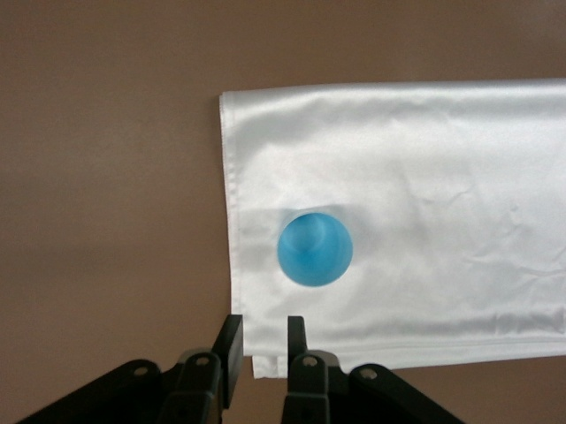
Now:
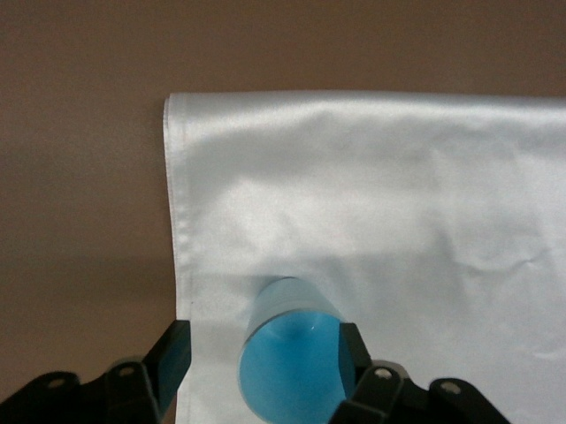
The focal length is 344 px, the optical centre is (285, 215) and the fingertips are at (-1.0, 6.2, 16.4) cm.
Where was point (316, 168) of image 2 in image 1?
[316, 135]
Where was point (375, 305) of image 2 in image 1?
[360, 225]
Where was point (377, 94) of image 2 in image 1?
[352, 85]
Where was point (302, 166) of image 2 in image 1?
[307, 135]
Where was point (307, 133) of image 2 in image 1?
[309, 113]
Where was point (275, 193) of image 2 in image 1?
[290, 154]
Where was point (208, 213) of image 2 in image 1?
[247, 168]
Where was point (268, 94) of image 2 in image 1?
[283, 88]
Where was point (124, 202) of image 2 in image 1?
[192, 165]
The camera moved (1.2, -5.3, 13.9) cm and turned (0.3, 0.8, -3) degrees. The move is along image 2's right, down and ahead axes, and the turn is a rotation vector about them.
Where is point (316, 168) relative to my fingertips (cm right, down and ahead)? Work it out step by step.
Same point in image 1: (316, 135)
Lens distortion: small
Without the rotation = (316, 135) rotated by (-0.3, -0.8, 3) degrees = (315, 139)
Disparity in y = 139 - 168 = -29 px
Pixels from centre = 139 - 215 = -76 px
Depth = (focal length * move down - pixels from centre * move ahead) / disparity = (344 * (-5.3) - (-76) * 13.9) / (-29) = (-1823.2 - (-1056.4)) / (-29) = -766.8 / (-29) = 26.4 cm
Right of the camera = (x - centre x) * depth / focal length = (316 - 285) * 26.4 / 344 = 2.4 cm
Down from the camera = (y - centre y) * depth / focal length = (168 - 215) * 26.4 / 344 = -3.6 cm
From the fingertips = (right, down, depth) - fingertips = (2.4, -3.6, 26.4) - (-1.0, 6.2, 16.4) = (3.4, -9.8, 10.0) cm
Between the fingers? no
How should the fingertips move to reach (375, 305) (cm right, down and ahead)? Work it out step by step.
Same point in image 1: (360, 225)
Lens distortion: small
Without the rotation = (360, 225) rotated by (-0.3, -0.8, 3) degrees = (354, 231)
Disparity in y = 231 - 305 = -74 px
Pixels from centre = 231 - 215 = 16 px
Depth = (focal length * move down - pixels from centre * move ahead) / disparity = (344 * (-5.3) - 16 * 13.9) / (-74) = (-1823.2 - 222.4) / (-74) = -2045.6 / (-74) = 27.6 cm
Right of the camera = (x - centre x) * depth / focal length = (375 - 285) * 27.6 / 344 = 7.2 cm
Down from the camera = (y - centre y) * depth / focal length = (305 - 215) * 27.6 / 344 = 7.2 cm
From the fingertips = (right, down, depth) - fingertips = (7.2, 7.2, 27.6) - (-1.0, 6.2, 16.4) = (8.2, 1.0, 11.2) cm
Between the fingers? no
